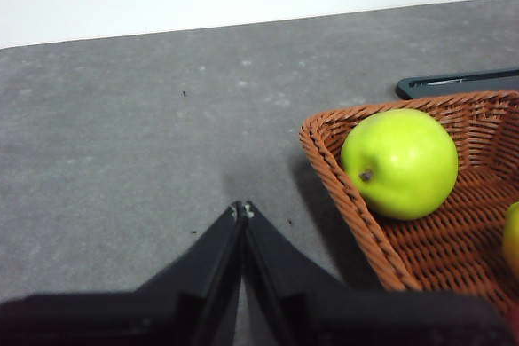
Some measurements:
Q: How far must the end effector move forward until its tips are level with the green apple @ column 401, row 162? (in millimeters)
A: About 119 mm along the axis.
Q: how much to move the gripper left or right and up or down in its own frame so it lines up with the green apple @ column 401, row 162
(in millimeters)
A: Go 96 mm to the right and 32 mm down.
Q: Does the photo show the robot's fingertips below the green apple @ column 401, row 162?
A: Yes.
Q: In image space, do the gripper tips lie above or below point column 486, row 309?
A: In the picture, the gripper tips are above point column 486, row 309.
